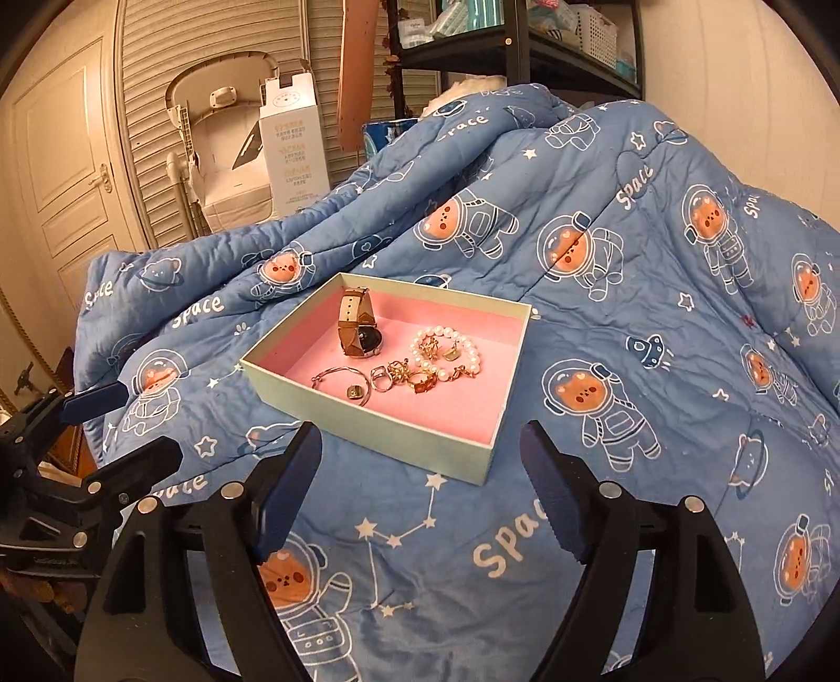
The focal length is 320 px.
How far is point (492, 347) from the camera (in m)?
0.297
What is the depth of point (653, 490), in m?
0.164
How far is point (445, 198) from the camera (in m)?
0.410
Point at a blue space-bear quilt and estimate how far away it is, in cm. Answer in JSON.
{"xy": [681, 358], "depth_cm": 25.7}
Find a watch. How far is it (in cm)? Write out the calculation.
Location: (351, 332)
Endpoints: (346, 289), (366, 357)
Size in pixels = sqrt((366 - 346)**2 + (357 - 289)**2) = 71 px
Actual size ~ 6.4 cm
Distance = focal length * actual size / size in pixels = 320 * 6.4 / 71 = 28.8 cm
